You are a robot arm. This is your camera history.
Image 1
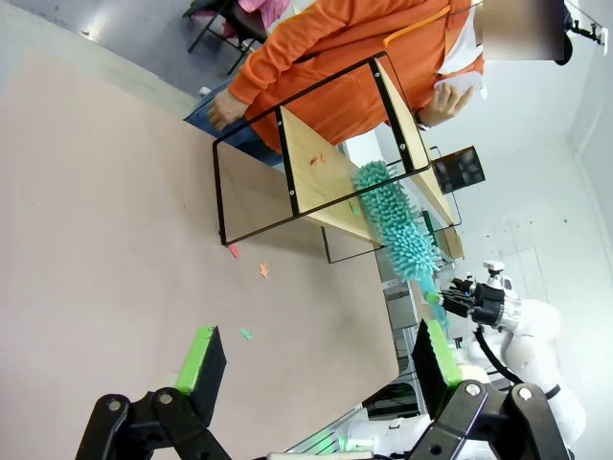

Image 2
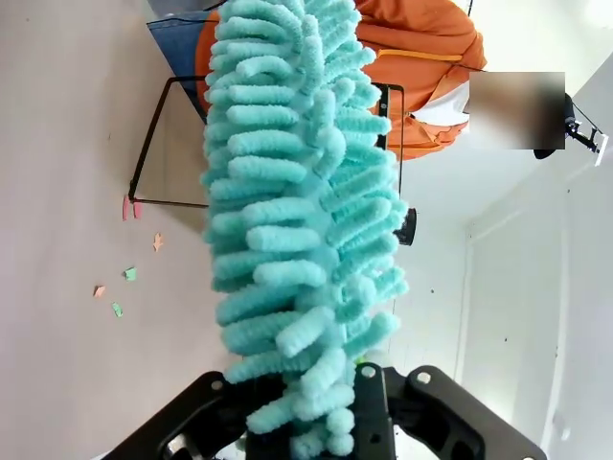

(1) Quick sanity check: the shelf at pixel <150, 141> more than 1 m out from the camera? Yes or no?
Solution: no
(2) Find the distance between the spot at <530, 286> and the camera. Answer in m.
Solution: 2.098
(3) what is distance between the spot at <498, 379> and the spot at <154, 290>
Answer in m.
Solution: 2.428
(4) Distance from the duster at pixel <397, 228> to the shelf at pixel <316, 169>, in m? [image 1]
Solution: 0.232
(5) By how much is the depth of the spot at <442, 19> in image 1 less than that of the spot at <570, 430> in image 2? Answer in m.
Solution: 0.752
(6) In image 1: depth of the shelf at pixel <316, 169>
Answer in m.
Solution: 0.589
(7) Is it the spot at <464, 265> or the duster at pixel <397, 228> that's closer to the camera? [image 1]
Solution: duster at pixel <397, 228>
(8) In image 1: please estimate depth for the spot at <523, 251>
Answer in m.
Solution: 2.483
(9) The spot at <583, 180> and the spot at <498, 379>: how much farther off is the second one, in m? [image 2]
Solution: 0.414
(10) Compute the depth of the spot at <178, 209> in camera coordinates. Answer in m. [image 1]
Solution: 0.491
